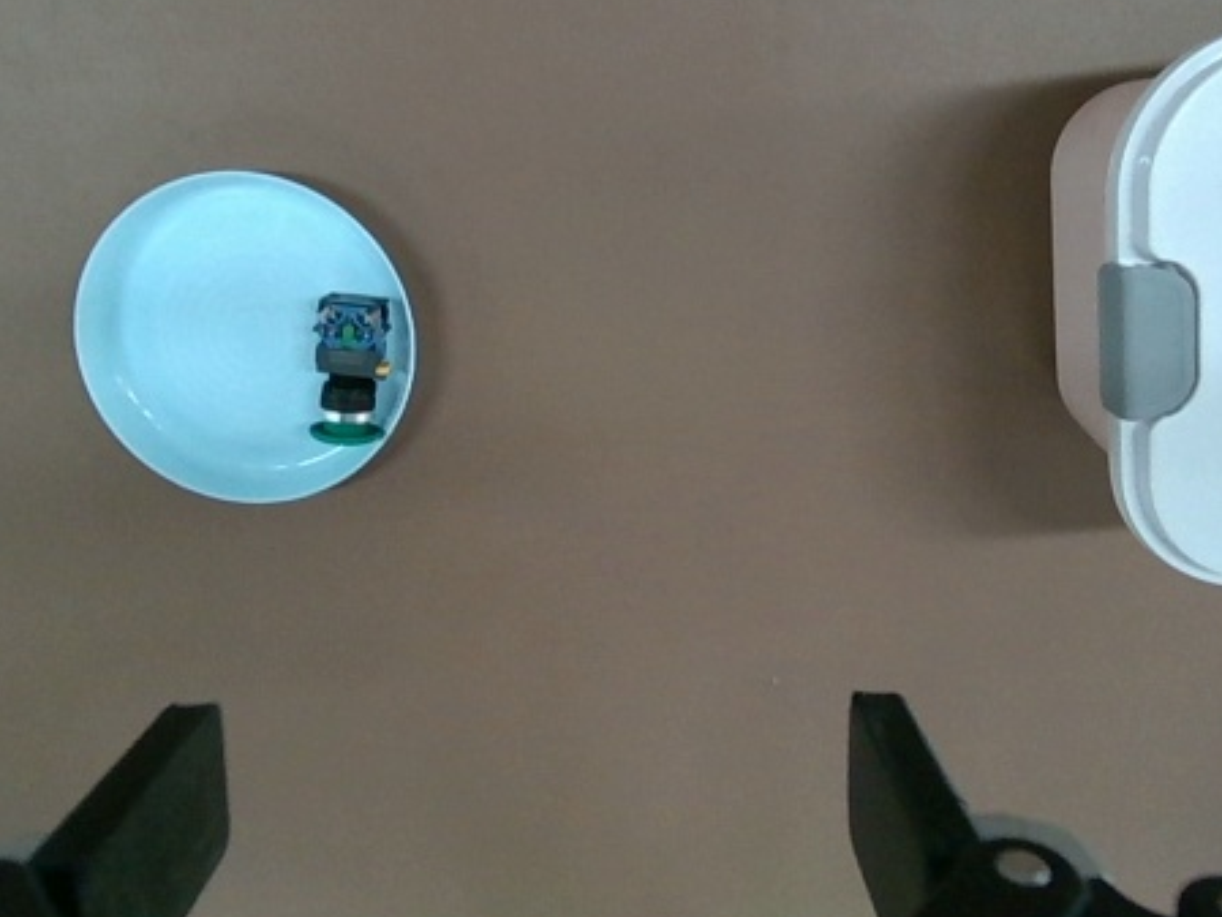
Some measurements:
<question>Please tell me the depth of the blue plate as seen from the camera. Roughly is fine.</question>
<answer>about 58 cm</answer>
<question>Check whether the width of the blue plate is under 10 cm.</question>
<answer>no</answer>
